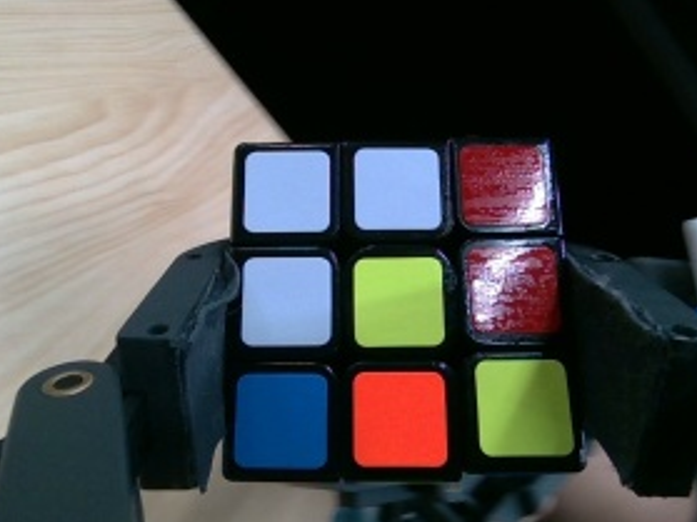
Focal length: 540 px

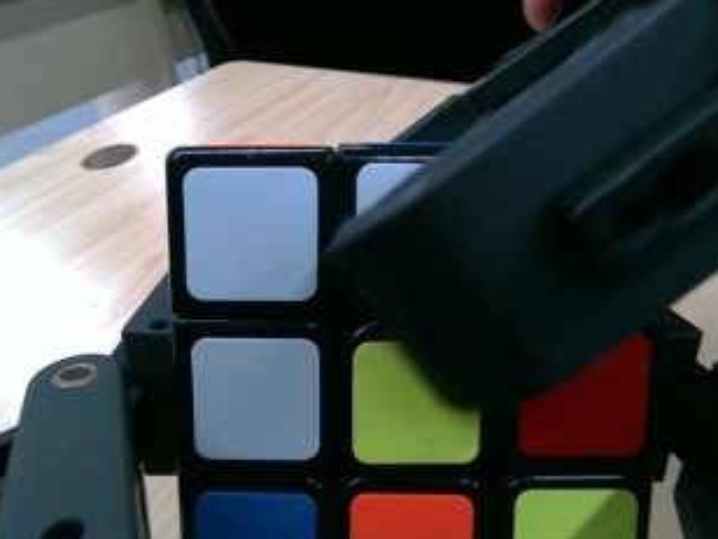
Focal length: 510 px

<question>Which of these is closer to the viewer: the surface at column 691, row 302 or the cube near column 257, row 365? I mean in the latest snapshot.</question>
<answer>cube near column 257, row 365</answer>
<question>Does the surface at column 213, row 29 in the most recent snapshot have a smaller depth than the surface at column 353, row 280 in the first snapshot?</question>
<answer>no</answer>
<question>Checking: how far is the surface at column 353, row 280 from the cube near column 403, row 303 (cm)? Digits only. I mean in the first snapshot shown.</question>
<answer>1.0</answer>
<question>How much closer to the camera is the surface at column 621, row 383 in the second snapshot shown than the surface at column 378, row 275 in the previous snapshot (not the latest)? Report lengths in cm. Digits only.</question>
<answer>2.5</answer>
